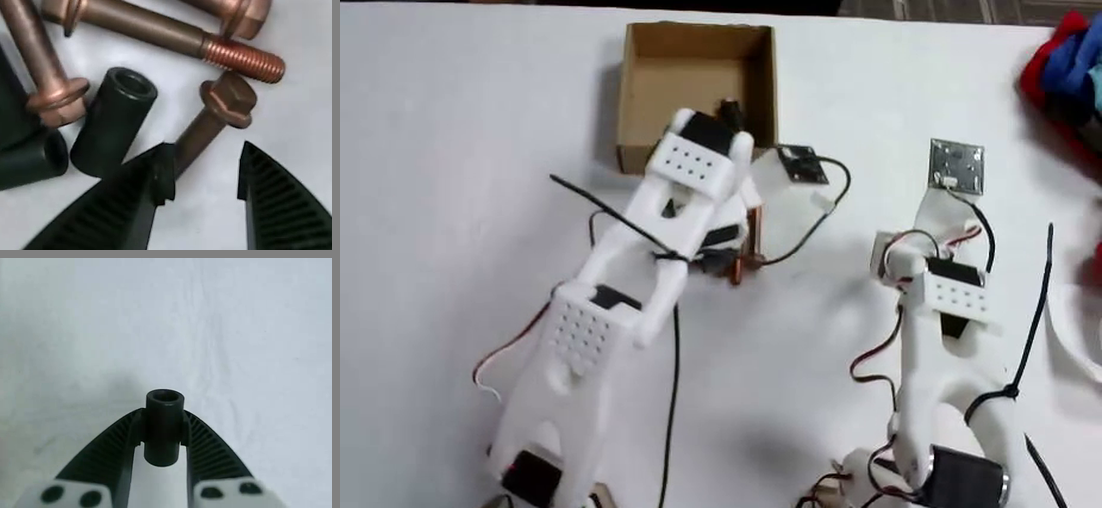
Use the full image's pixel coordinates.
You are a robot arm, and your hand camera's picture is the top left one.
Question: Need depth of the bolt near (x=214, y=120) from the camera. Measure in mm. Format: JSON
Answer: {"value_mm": 135}

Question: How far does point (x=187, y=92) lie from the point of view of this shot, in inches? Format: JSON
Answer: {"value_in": 5.7}

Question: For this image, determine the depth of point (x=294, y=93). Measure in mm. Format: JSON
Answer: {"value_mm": 143}

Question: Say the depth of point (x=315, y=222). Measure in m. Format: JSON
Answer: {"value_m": 0.092}

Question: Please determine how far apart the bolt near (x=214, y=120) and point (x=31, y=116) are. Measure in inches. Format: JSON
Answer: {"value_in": 2.5}

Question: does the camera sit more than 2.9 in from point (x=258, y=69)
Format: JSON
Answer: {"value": true}

